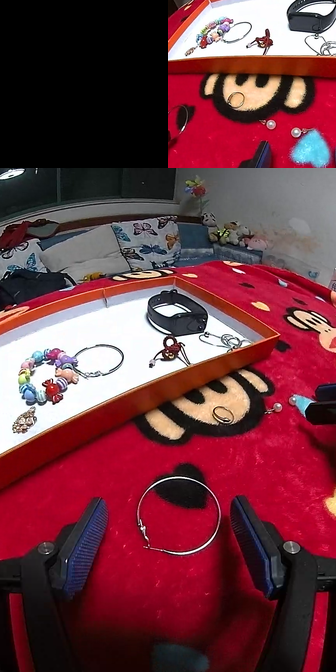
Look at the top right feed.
The orange tray near (258, 66) to the spot at pixel (202, 62), how far (centimetres)? No need to be exact. Answer: 7 centimetres
What distance is the orange tray near (258, 66) from the camera at (centimetres)? No need to be exact. Answer: Around 18 centimetres.
Work out which of the spot at pixel (213, 21) and the spot at pixel (211, 142) is closer to the camera. Answer: It's the spot at pixel (211, 142).
Now find how far the spot at pixel (220, 13) is from the spot at pixel (323, 132). [centimetres] No need to be exact. Answer: Just about 30 centimetres.
Compute the depth of the spot at pixel (220, 13) in camera coordinates. [centimetres] No need to be exact. Answer: Roughly 34 centimetres.
Please tell me the depth of the spot at pixel (323, 132) as seen from the camera. [centimetres] No need to be exact. Answer: I'd say 13 centimetres.
depth check: the spot at pixel (202, 62) vs the spot at pixel (234, 4), which is farther Answer: The spot at pixel (234, 4) is further away.
Find the distance between the spot at pixel (170, 10) and the camera. [centimetres] No need to be exact. Answer: Close to 264 centimetres.
